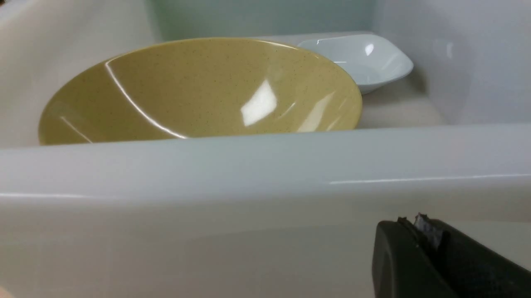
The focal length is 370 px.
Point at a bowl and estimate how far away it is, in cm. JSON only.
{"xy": [199, 91], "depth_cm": 35.5}
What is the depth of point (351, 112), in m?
0.270
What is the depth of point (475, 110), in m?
0.352
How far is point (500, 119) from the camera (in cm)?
31.9
